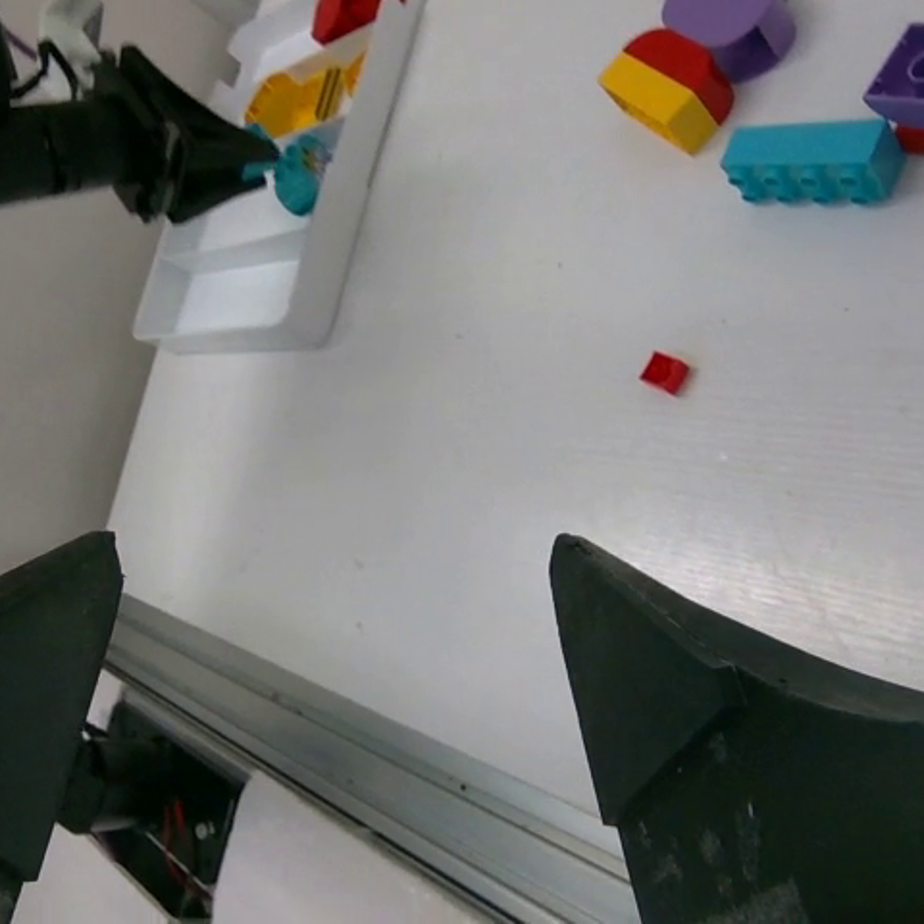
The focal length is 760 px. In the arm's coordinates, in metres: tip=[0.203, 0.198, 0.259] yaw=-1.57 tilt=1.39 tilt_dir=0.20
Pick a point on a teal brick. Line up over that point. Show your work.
Teal brick: pixel (817, 162)
Where the gripper would land: (800, 678)
Gap right in the picture: about 0.066 m
Gap up in the picture: about 0.199 m
Picture right, in the arm's axes = (cos(yaw), sin(yaw)) = (cos(-1.57), sin(-1.57)) = (0.001, -1.000)
Picture up, in the arm's axes = (-sin(yaw), cos(yaw)) = (1.000, 0.001)
Move = gap right * picture right + gap up * picture up = 0.066 * (0.001, -1.000) + 0.199 * (1.000, 0.001) = (0.199, -0.066) m
Target = tip + move = (0.203, 0.198) + (0.199, -0.066) = (0.402, 0.132) m
Distance to move = sqrt(0.199^2 + (-0.066)^2) = 0.210 m
Lined up before the move (within 0.02 m)? 0.210 >= 0.02, so no
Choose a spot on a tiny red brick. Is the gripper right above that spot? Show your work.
Tiny red brick: pixel (667, 374)
Where the gripper would land: (800, 678)
Gap right in the picture: about -0.022 m
Gap up in the picture: about 0.143 m
Picture right, in the arm's axes = (cos(yaw), sin(yaw)) = (cos(-1.57), sin(-1.57)) = (0.001, -1.000)
Picture up, in the arm's axes = (-sin(yaw), cos(yaw)) = (1.000, 0.001)
Move = gap right * picture right + gap up * picture up = -0.022 * (0.001, -1.000) + 0.143 * (1.000, 0.001) = (0.143, 0.022) m
Target = tip + move = (0.203, 0.198) + (0.143, 0.022) = (0.346, 0.220) m
Distance to move = sqrt(0.143^2 + 0.022^2) = 0.145 m
Lined up (within 0.02 m)? 0.145 >= 0.02, so no
